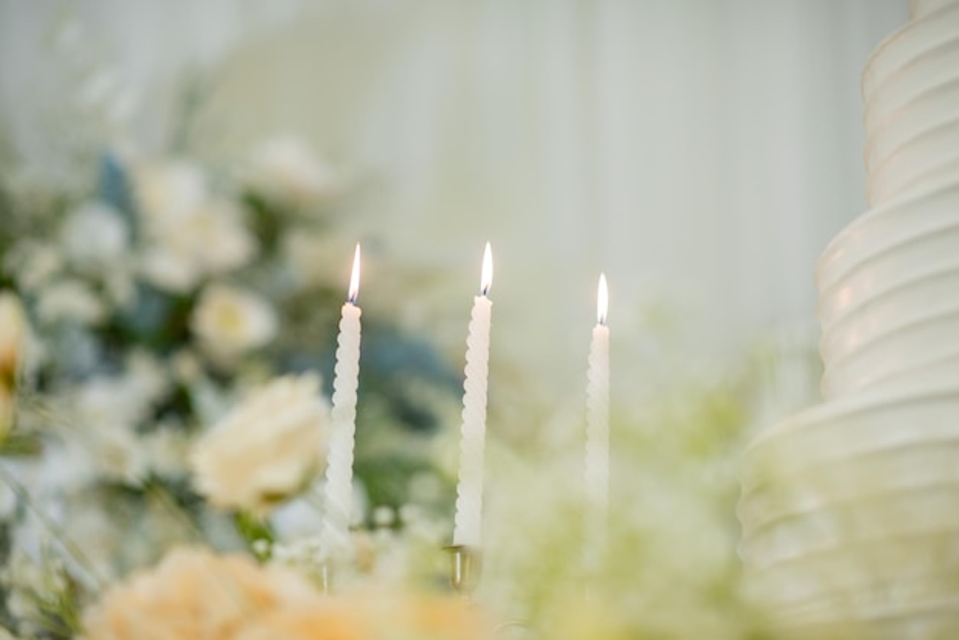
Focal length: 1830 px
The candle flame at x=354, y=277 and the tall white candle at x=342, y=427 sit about 18.8 cm from each other.
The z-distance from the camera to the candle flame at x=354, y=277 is 115.4 cm.
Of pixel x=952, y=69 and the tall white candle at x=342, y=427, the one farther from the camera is pixel x=952, y=69.
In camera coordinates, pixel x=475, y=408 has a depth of 103.1 cm.
